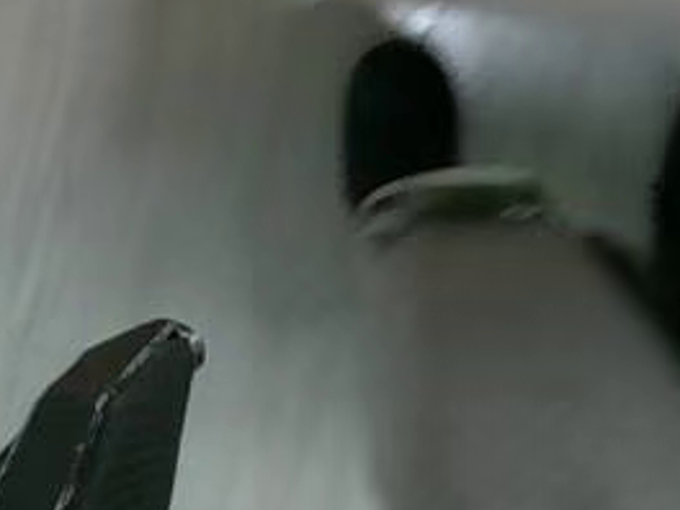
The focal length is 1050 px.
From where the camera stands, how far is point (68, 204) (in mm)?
650

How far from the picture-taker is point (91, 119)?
634 mm

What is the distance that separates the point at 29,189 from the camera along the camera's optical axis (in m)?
0.65

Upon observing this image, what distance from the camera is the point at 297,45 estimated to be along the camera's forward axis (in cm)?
62.2

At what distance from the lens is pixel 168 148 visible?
2.086 feet

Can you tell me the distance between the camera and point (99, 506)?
8.4cm

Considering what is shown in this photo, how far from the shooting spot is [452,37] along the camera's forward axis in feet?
2.02

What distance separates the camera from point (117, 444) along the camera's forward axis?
88 mm

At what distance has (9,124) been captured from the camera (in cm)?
64.0

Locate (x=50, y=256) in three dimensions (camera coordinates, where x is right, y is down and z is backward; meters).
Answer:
(-0.175, 0.000, -0.660)
